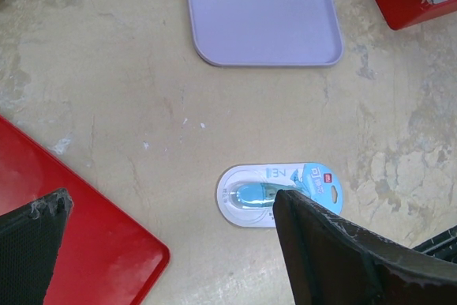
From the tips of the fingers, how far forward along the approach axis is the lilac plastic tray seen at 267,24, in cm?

33.9 centimetres

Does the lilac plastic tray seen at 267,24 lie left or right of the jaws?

Right

